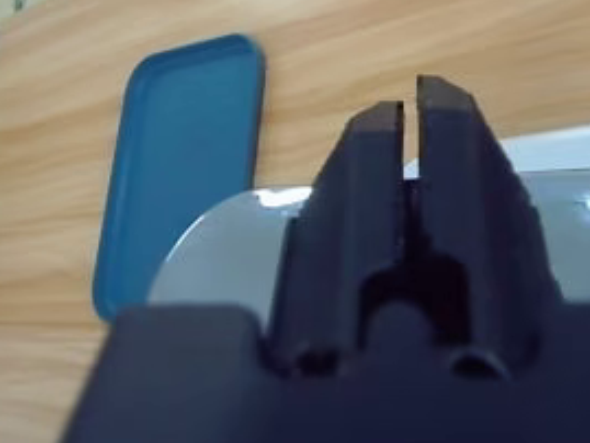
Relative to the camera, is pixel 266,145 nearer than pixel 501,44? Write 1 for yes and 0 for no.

0

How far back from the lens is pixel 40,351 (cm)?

~63.6 cm.

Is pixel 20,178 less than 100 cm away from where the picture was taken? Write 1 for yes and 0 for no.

1

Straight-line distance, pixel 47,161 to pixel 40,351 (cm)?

~18.4 cm.

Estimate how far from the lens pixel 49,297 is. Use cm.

~64.4 cm.

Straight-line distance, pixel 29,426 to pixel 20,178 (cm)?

~24.3 cm.

